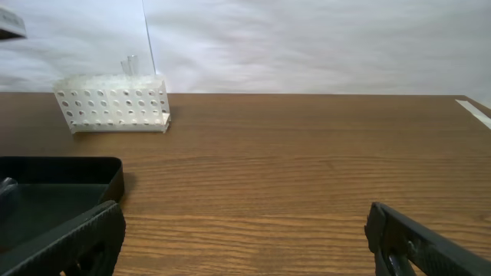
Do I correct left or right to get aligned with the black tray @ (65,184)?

Left

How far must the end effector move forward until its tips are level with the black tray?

About 20.0 centimeters

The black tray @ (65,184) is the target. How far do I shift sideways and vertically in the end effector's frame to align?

Left: 25.4 centimeters, down: 14.5 centimeters

